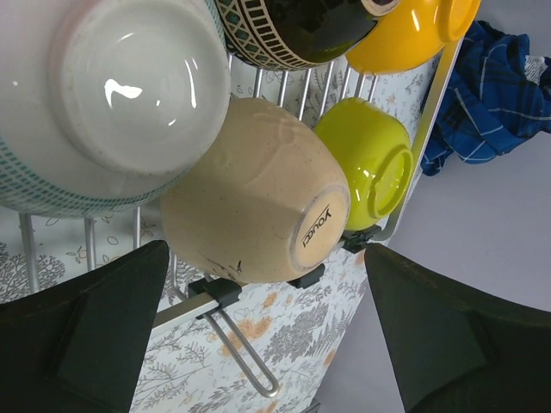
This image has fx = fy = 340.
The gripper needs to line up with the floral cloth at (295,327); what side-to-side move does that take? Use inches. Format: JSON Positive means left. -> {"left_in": -1.5}
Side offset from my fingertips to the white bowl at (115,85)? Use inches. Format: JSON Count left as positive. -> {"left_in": 1.4}
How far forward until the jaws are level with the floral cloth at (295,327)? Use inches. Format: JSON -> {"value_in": 3.8}
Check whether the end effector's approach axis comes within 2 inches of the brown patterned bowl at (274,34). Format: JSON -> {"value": false}
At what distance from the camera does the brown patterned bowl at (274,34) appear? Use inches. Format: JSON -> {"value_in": 5.6}
